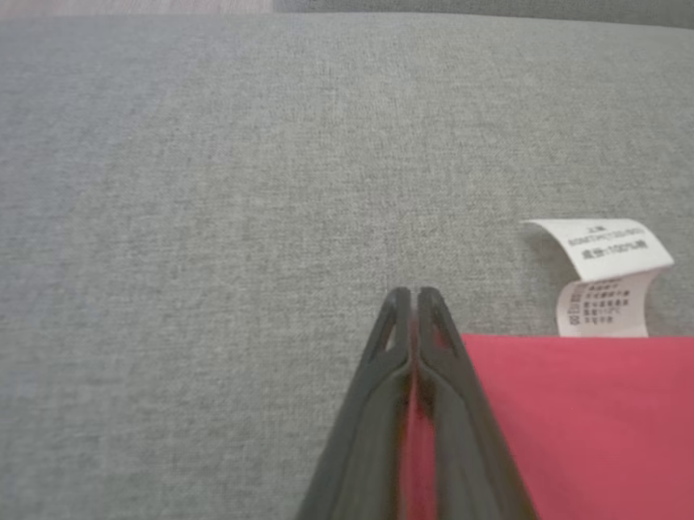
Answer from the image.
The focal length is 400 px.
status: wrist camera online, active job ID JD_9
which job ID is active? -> The active job ID is JD_9.
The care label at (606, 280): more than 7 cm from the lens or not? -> yes
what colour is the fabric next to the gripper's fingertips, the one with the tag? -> pinkish red
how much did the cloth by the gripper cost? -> can't tell from the photo
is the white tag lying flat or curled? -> The white tag is curled over.
